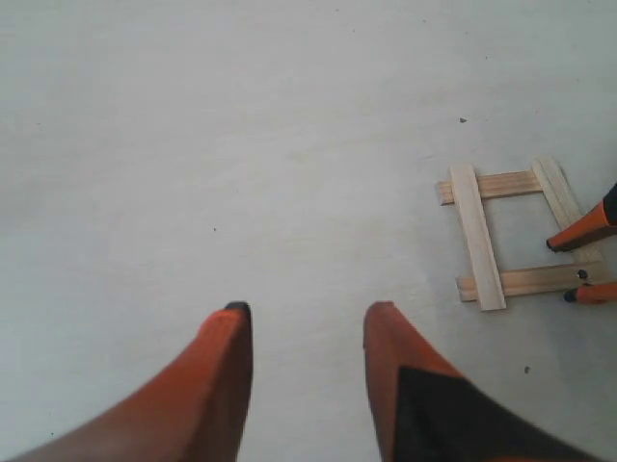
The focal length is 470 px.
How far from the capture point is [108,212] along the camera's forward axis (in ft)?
1.08

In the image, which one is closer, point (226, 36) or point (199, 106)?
point (199, 106)

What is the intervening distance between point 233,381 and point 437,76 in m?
0.38

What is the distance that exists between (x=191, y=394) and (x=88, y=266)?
0.884 ft

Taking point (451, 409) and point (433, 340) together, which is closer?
point (451, 409)

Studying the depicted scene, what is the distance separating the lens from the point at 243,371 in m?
0.11

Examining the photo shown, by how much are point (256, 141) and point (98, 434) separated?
12.45 inches

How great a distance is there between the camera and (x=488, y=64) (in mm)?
439

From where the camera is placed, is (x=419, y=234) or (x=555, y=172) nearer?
(x=419, y=234)

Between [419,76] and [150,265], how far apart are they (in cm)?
27.5

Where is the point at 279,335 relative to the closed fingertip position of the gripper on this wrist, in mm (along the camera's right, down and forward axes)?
(-20, 53, 200)

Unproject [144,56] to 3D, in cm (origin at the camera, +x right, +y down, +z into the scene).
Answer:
(-12.9, -12.2, 37.8)

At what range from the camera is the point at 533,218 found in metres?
0.39

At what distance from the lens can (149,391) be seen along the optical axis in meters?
0.08

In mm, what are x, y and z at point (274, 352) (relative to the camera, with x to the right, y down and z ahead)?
(-22, 95, 315)

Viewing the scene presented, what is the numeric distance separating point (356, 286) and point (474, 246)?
10.2 cm

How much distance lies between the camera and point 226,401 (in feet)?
0.29

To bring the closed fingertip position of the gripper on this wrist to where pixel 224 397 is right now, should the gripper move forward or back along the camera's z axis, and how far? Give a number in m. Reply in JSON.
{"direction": "back", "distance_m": 0.032}

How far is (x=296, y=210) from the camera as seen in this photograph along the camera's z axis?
0.35 m

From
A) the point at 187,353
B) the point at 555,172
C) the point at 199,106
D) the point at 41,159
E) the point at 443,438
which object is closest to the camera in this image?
the point at 443,438

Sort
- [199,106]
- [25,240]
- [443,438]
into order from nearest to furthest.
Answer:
[443,438]
[25,240]
[199,106]

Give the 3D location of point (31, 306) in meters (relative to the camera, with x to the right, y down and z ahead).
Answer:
(-0.172, 0.061, 0.300)

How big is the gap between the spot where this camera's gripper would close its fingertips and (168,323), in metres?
0.21

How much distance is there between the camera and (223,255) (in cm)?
33.2

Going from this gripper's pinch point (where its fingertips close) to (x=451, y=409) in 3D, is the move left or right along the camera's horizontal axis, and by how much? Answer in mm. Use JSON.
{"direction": "right", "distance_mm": 20}

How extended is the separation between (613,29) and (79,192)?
0.52 meters

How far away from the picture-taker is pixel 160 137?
356 mm
